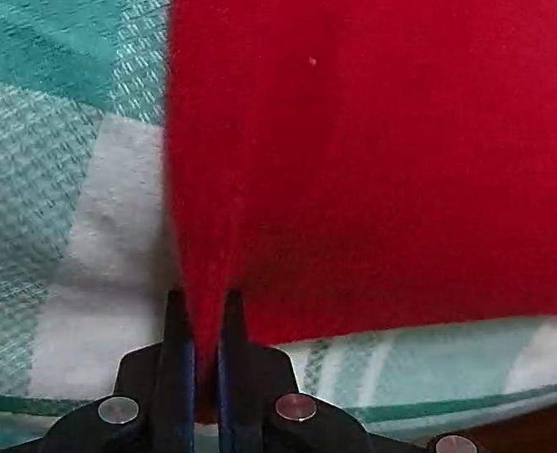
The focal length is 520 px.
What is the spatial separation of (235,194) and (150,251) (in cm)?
1.7

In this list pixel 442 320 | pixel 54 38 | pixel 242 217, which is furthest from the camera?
pixel 442 320

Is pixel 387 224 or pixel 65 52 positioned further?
pixel 387 224

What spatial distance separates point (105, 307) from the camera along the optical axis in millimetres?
87

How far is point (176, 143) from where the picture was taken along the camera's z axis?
0.260ft

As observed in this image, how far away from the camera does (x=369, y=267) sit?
112 mm

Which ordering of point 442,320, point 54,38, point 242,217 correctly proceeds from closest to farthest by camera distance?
point 54,38
point 242,217
point 442,320

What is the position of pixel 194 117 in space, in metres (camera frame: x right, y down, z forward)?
(-0.013, -0.017, 0.079)

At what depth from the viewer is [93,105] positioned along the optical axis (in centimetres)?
7.3

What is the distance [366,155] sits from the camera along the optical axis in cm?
9.7

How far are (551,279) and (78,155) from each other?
13.8 centimetres

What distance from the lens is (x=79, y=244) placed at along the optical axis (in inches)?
3.13

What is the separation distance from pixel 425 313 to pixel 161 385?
8.0 centimetres

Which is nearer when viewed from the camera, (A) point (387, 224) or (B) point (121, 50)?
(B) point (121, 50)

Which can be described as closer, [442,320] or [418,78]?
[418,78]

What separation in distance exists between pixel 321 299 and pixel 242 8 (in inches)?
2.53

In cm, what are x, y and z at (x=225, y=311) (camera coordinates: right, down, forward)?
(-1.0, 1.6, 9.6)

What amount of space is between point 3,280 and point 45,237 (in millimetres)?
10

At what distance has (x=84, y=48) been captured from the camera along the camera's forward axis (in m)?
0.071

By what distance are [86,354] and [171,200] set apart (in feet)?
0.119

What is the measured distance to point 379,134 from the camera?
0.098 m

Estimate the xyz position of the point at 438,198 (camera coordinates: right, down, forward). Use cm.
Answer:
(3.5, -0.6, 10.9)

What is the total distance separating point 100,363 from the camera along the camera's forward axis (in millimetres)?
94
